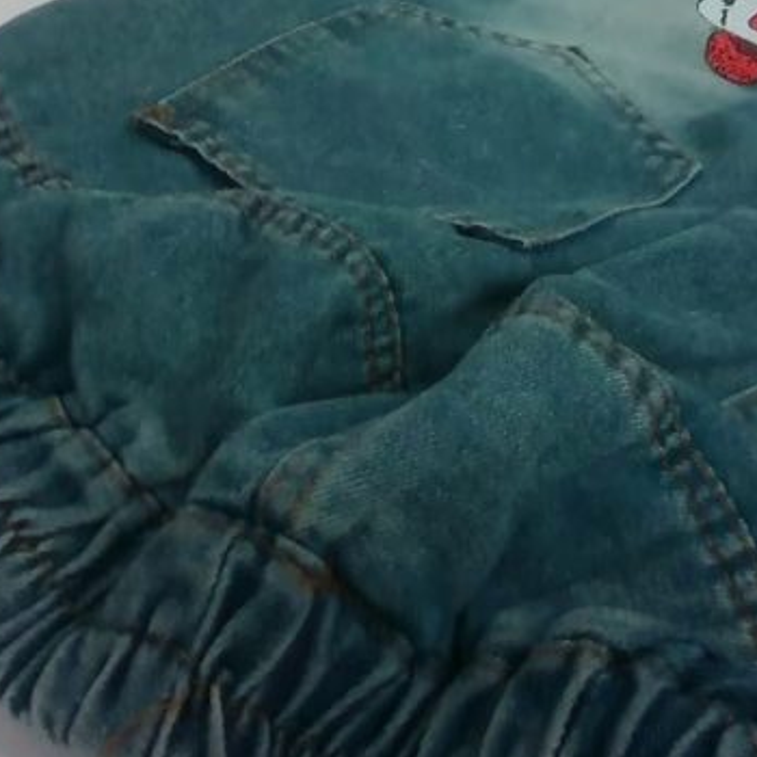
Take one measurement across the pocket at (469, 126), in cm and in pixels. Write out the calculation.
Physical size ≈ 13.7 cm
Edge pixels: (216, 71), (693, 176)
Size in the image = sqrt((693 - 216)^2 + (176 - 71)^2) = 488 px
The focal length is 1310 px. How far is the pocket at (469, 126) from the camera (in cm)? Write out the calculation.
Depth = focal length * physical size / size in the image = 1310 * 13.7 / 488 = 36.8 cm
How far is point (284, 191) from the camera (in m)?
0.337
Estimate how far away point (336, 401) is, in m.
0.278
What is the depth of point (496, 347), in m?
0.279
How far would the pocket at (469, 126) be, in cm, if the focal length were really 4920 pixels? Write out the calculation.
Depth = focal length * physical size / size in the image = 4920 * 13.7 / 488 = 138.1 cm
